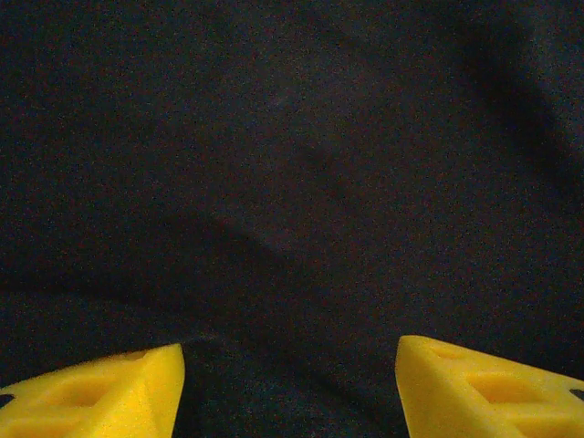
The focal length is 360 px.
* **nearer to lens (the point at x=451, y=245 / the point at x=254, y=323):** the point at x=254, y=323
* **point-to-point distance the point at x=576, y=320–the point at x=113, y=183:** 10.1 inches
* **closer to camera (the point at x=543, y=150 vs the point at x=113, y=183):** the point at x=113, y=183
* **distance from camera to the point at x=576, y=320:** 8.3 inches
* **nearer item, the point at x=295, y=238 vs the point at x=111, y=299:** the point at x=111, y=299
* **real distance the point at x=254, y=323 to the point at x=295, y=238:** 1.2 inches
